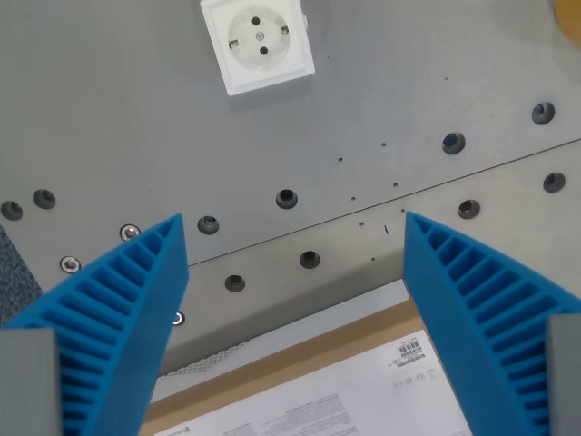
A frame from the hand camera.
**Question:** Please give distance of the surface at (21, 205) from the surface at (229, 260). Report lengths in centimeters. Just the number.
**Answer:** 18

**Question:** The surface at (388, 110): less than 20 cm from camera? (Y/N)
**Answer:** N

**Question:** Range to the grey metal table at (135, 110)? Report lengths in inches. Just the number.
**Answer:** 17

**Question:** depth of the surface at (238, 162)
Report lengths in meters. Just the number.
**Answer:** 0.44

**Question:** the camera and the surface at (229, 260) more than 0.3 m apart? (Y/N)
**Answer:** Y

